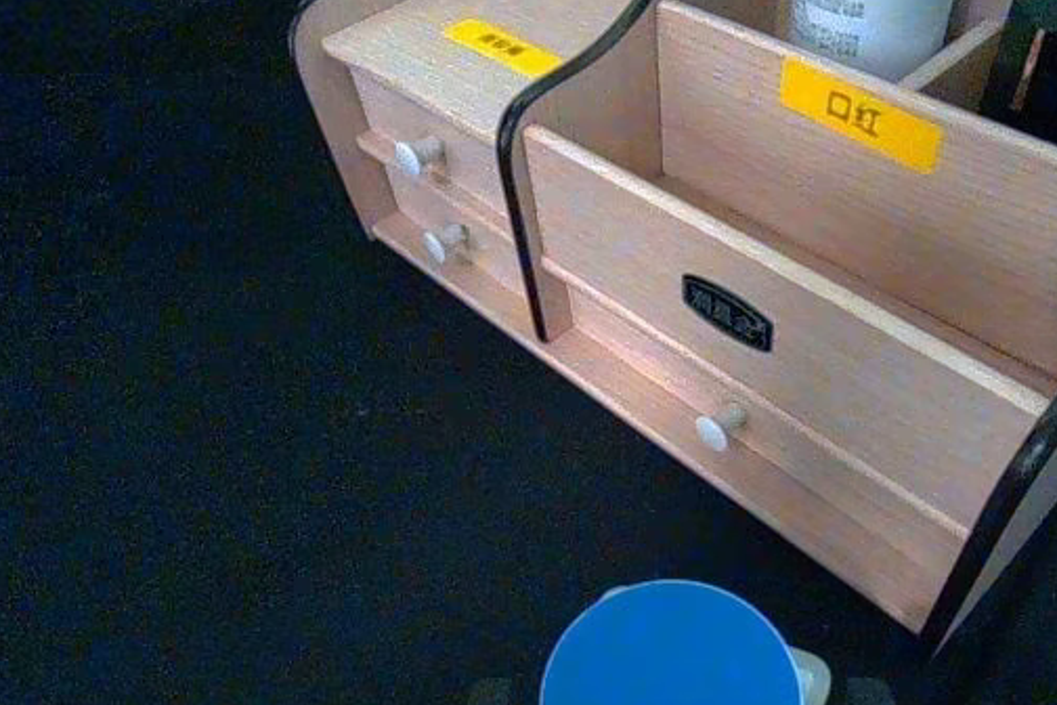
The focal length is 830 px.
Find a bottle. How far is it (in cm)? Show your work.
Position in the image: (871, 1)
Opposite edges: (793, 10), (951, 10)
Apparent size = 951 − 793 = 158 px
True size ≈ 4.2 cm
Distance = focal length × true size / apparent size = 830 × 4.2 / 158 = 22.1 cm
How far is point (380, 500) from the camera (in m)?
0.269
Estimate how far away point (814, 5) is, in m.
0.224
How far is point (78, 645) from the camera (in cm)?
24.4
